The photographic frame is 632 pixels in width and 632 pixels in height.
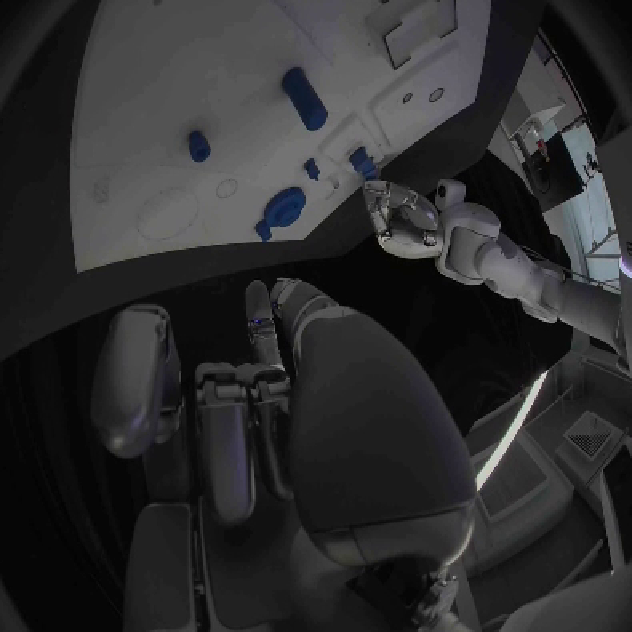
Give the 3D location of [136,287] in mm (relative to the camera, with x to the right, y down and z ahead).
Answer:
(-234, -36, 224)

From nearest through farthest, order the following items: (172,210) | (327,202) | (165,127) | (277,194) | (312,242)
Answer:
1. (165,127)
2. (172,210)
3. (277,194)
4. (327,202)
5. (312,242)

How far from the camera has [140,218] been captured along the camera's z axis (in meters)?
0.146

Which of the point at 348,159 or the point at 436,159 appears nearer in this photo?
the point at 348,159

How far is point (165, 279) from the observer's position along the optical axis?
0.260 m

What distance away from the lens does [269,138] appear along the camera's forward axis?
0.508 feet

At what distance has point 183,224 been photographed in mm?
195

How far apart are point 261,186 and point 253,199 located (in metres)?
0.018

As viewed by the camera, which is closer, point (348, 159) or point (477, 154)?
point (348, 159)

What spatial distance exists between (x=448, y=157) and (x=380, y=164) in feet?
0.871

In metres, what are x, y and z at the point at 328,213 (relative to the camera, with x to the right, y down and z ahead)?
(0.025, -0.158, 0.399)

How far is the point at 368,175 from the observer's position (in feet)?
0.924

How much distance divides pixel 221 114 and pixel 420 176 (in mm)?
511

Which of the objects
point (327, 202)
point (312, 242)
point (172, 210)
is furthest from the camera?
point (312, 242)

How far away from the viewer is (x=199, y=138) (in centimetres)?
10.9

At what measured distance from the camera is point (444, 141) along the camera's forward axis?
0.336m

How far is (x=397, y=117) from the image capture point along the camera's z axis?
217mm

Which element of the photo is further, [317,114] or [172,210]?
[172,210]

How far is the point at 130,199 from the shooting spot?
0.124 metres

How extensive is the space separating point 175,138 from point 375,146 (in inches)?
9.87

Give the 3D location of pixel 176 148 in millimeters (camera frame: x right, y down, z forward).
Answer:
(-90, -92, 110)

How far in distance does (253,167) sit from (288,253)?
1.010 feet

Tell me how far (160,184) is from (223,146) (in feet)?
0.189
